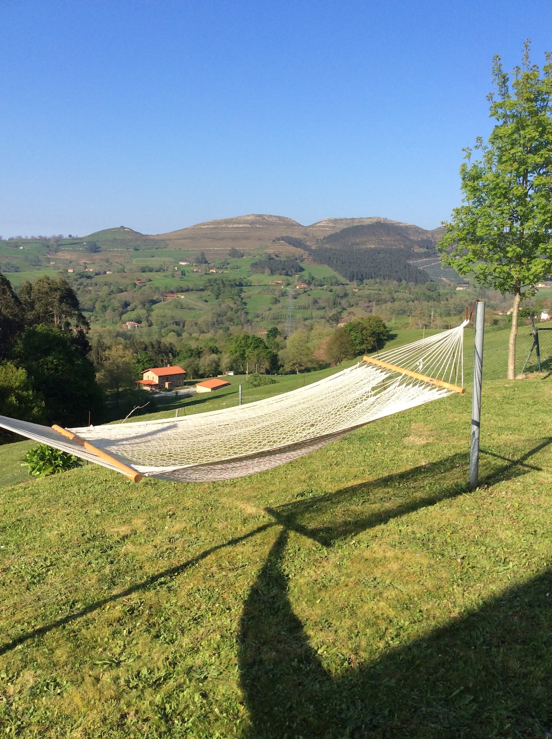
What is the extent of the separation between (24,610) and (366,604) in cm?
239

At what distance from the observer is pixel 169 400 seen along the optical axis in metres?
34.5

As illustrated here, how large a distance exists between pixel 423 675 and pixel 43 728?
1954 millimetres

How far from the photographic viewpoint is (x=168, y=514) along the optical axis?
16.4 feet

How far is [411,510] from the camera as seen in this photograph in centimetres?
462

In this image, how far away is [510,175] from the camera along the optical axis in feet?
28.9

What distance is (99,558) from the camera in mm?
4180

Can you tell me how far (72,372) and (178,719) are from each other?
2213 cm

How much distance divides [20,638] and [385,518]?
2.98 meters

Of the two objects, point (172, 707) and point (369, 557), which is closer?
point (172, 707)

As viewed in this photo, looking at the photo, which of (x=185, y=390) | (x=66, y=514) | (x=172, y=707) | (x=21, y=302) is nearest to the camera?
(x=172, y=707)

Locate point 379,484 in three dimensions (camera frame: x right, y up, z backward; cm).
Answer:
(114, -127, -545)

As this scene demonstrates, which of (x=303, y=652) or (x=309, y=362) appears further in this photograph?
(x=309, y=362)

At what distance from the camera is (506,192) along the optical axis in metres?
8.79

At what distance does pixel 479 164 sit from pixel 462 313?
179 feet

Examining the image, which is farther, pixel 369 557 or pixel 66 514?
pixel 66 514

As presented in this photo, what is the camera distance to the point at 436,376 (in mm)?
5293

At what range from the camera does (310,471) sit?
6.15 m

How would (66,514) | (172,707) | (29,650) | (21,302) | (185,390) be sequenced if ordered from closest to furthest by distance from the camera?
(172,707)
(29,650)
(66,514)
(21,302)
(185,390)

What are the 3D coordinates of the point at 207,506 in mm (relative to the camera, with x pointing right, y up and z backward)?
(-715, -1430, -5148)

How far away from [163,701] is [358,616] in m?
1.25

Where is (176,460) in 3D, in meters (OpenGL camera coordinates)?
(-0.75, -0.68, -3.73)

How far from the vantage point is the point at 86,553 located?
14.0 ft
